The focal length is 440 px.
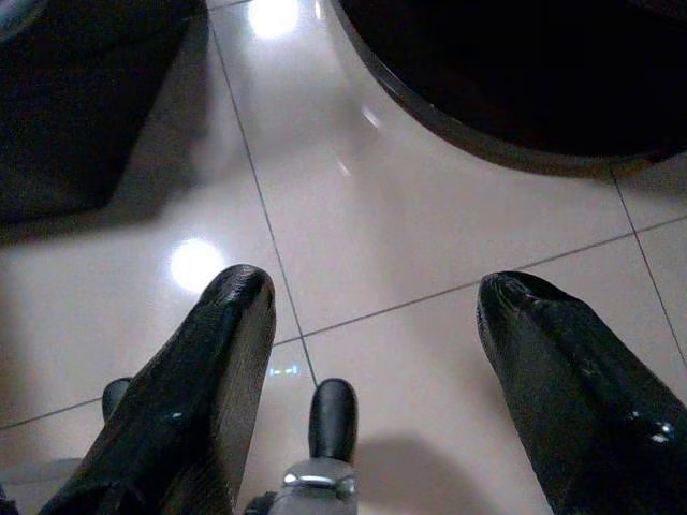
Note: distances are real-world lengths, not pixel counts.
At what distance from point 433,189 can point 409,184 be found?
0.039 m

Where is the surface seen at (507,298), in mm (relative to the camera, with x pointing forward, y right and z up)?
(89, 33, -9)

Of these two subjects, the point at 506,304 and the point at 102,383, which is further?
the point at 102,383

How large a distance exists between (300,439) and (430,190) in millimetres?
441

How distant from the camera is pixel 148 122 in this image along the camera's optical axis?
0.718 meters

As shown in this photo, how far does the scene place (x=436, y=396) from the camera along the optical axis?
66.5 cm

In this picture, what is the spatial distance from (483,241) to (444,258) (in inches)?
2.71

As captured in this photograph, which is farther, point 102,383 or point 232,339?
point 102,383

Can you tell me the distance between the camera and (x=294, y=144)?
71.9 centimetres

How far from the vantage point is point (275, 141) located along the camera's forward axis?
72.0 centimetres

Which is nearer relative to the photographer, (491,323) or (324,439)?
(491,323)

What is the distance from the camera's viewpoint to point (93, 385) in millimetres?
658

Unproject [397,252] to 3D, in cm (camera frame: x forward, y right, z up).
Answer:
(69.8, 8.5, 0.1)

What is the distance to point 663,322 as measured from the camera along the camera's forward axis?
2.291 feet

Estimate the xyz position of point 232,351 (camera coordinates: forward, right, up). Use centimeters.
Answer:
(7.0, -1.8, -1.6)

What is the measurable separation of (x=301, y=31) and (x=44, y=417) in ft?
2.391

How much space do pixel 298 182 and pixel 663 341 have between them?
638 millimetres

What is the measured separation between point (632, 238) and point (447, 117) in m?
0.376

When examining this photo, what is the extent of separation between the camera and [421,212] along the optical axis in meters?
0.706

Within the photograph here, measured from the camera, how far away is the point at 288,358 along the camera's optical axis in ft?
2.230

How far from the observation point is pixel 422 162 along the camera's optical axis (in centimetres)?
71.5
